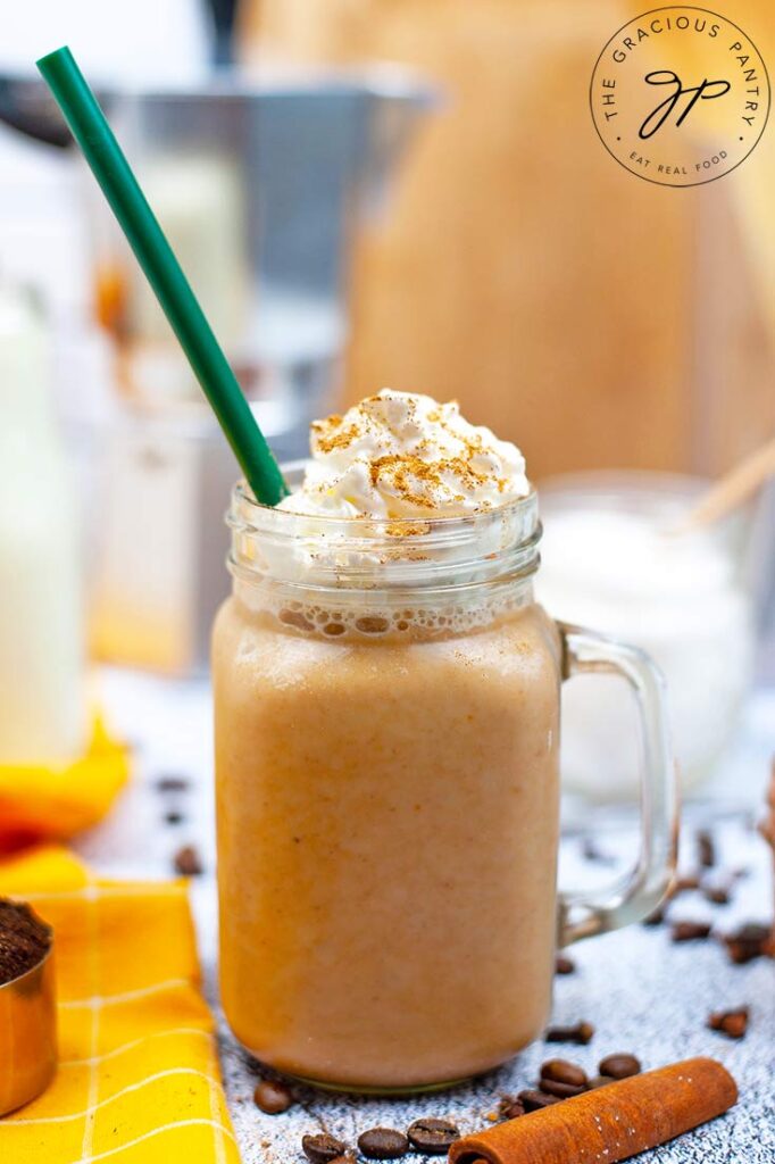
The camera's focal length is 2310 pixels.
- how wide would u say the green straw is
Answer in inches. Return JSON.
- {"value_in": 0.3}
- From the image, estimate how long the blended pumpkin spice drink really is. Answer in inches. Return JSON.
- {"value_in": 6.0}
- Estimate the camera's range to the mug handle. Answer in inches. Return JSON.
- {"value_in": 21.7}
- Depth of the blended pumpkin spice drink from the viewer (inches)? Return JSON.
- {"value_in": 19.7}
